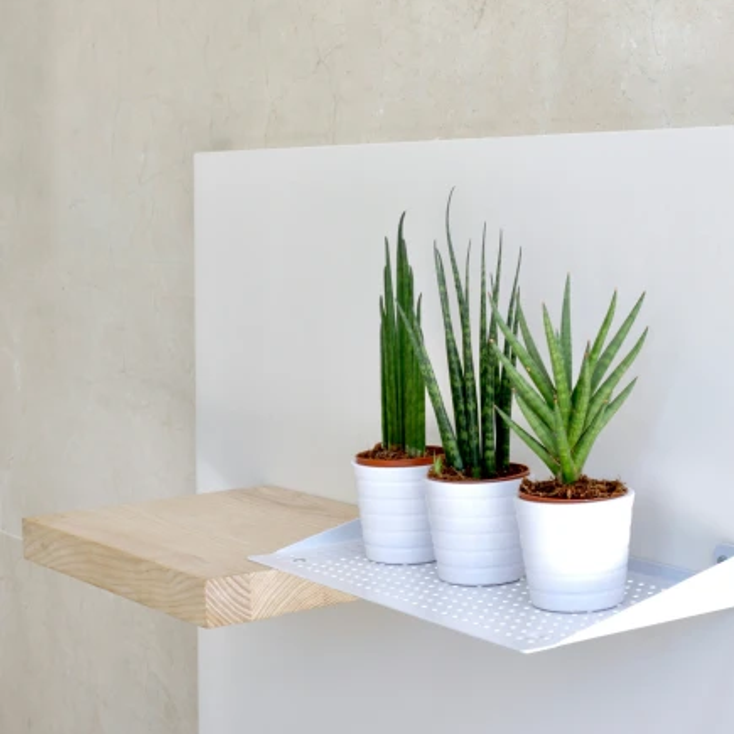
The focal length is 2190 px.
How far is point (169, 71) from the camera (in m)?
2.21
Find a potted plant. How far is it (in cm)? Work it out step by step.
Pixel: (473, 432)
Edge pixels: (449, 196), (480, 584)
Span in pixels = √((480 - 449)² + (584 - 196)²) = 389 px
True span ≈ 28.4 cm
Depth = focal length × true span / span in pixels = 2190 × 28.4 / 389 = 159.9 cm
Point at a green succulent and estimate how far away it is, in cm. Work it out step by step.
Pixel: (469, 390)
Edge pixels: (449, 194), (480, 478)
Span in pixels = √((480 - 449)² + (478 - 194)²) = 286 px
True span ≈ 21.2 cm
Depth = focal length × true span / span in pixels = 2190 × 21.2 / 286 = 162.3 cm
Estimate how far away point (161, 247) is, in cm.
223.8
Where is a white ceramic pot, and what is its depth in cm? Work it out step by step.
Pixel: (576, 552)
Edge pixels: (564, 613), (584, 503)
Span in pixels = √((584 - 564)² + (613 - 503)²) = 112 px
True span ≈ 7.7 cm
Depth = focal length × true span / span in pixels = 2190 × 7.7 / 112 = 150.6 cm
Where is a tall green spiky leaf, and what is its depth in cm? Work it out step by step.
Pixel: (466, 353)
Edge pixels: (453, 191), (476, 474)
Span in pixels = √((476 - 453)² + (474 - 191)²) = 284 px
True span ≈ 21.0 cm
Depth = focal length × true span / span in pixels = 2190 × 21.0 / 284 = 161.9 cm
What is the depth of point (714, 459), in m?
1.58
